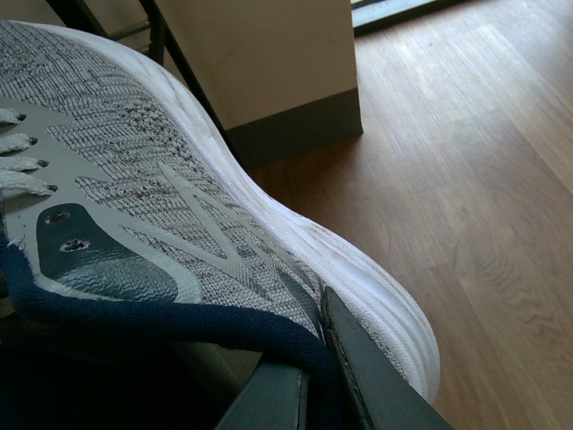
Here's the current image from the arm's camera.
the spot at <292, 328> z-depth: 6.9 centimeters.
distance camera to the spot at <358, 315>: 11.2 centimeters.
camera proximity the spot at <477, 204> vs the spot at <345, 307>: The spot at <345, 307>.
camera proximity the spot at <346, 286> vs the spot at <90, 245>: The spot at <90, 245>.
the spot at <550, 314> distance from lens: 49.4 centimeters.
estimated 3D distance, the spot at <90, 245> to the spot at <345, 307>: 6.0 centimeters.
